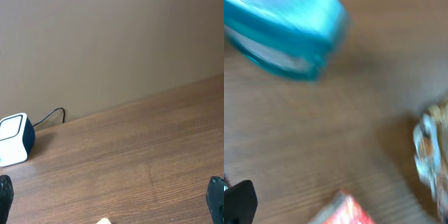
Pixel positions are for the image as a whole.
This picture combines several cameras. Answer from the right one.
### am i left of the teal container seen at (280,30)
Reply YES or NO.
NO.

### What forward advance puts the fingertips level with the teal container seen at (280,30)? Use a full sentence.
The axial distance from the jaws to the teal container seen at (280,30) is 3.3 centimeters.

